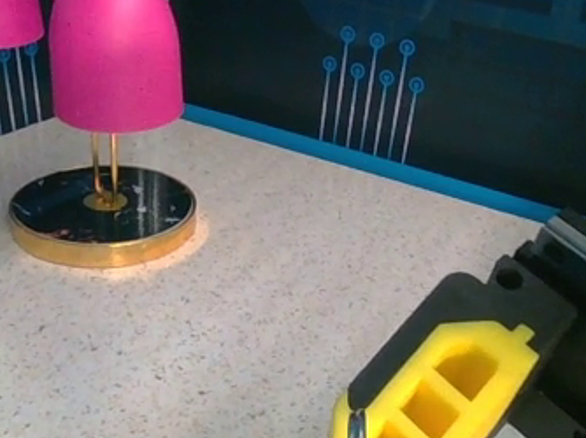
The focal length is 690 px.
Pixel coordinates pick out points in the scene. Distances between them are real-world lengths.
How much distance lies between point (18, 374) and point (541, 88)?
56.1 cm

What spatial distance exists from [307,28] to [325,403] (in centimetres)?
51.0

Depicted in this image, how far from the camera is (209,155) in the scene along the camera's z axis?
0.769m

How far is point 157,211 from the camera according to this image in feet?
1.970

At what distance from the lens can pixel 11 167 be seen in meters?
0.700

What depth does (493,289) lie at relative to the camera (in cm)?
14.6

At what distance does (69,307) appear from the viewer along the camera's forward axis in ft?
1.660

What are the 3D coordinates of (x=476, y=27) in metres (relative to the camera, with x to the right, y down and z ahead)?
(0.195, -0.204, 0.716)

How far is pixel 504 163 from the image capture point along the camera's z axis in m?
0.754

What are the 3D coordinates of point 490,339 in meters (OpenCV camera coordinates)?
(0.041, 0.025, 0.139)

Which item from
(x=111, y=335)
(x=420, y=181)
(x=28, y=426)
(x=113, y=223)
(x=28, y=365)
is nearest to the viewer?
(x=28, y=426)

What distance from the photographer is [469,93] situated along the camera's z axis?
746 mm

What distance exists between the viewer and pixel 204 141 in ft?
2.636

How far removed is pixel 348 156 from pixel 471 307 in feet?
2.278

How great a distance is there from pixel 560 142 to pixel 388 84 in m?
0.204

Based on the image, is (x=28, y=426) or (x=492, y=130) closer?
(x=28, y=426)

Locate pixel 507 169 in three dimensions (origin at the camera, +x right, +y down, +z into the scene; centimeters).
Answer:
(24.2, -5.6, 75.5)

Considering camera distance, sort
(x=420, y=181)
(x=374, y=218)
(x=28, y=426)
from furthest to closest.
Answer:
(x=420, y=181)
(x=374, y=218)
(x=28, y=426)

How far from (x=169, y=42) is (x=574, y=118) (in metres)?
0.454

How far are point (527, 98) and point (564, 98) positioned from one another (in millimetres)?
38

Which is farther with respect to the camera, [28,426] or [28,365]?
[28,365]

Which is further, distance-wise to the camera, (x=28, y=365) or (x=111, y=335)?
(x=111, y=335)

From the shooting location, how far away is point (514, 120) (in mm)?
732
